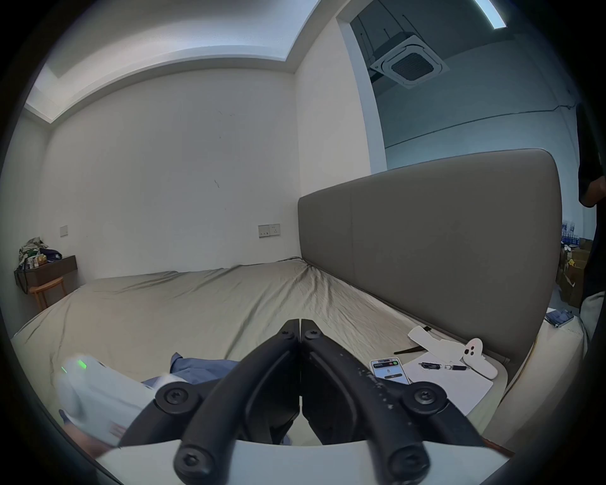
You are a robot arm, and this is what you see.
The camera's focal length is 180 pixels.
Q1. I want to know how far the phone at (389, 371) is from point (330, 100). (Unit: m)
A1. 1.305 m

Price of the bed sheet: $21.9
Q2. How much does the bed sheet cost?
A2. The bed sheet costs $21.9.

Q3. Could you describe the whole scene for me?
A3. This is a wide fisheye view over a bed covered with a wrinkled beige sheet, with a padded grey headboard along the right side. A phone, a pen and some white items lie near the headboard, and a small wooden stand with things piled on it is at the far left. The walls are white, and a ceiling air conditioner shows through the opening behind the headboard.

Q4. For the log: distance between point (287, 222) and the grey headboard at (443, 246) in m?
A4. 1.197 m

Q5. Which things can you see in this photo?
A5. I can see a bed with a beige sheet, a grey headboard, a phone, a pen, some white paper, wall sockets or switches, a ceiling air conditioner and part of a person.

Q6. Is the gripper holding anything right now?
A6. No, the black gripper jaws are closed together and don't appear to be holding anything.

